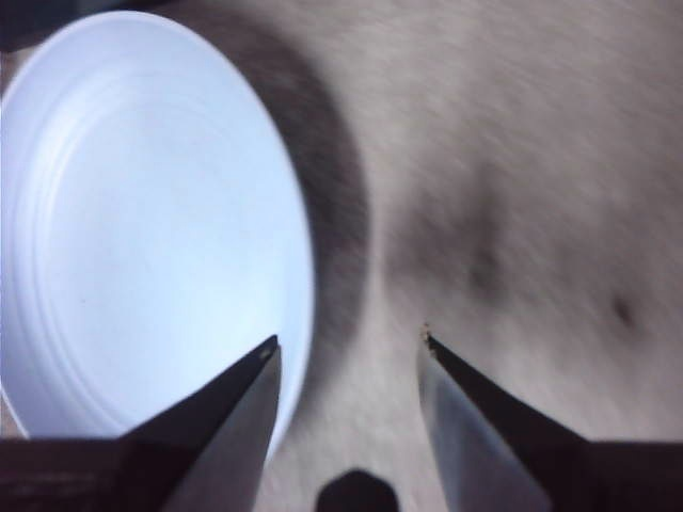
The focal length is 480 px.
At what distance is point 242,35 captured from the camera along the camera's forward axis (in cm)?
18.5

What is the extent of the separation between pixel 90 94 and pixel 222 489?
0.642ft

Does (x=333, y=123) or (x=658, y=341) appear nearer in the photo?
(x=658, y=341)

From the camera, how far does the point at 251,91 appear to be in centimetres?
18.0

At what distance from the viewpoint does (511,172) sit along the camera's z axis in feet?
0.47

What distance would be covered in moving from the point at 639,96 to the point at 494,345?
0.262 feet

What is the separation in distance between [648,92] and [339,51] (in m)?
0.10

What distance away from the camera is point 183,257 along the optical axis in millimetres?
204

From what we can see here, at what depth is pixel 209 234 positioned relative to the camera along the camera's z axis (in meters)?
0.20

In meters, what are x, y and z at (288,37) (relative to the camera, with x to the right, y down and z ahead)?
(-0.022, -0.079, 0.176)

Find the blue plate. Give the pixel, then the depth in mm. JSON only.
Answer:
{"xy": [140, 224], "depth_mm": 215}

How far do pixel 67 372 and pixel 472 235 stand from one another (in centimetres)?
20.9

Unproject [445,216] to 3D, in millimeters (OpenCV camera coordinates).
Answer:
(31, -12, 154)

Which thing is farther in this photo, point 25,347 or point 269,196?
point 25,347

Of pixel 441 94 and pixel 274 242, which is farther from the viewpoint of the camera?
pixel 274 242

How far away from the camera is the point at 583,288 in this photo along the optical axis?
0.14 metres

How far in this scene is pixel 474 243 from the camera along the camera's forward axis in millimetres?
150

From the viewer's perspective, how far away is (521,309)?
14.5 cm
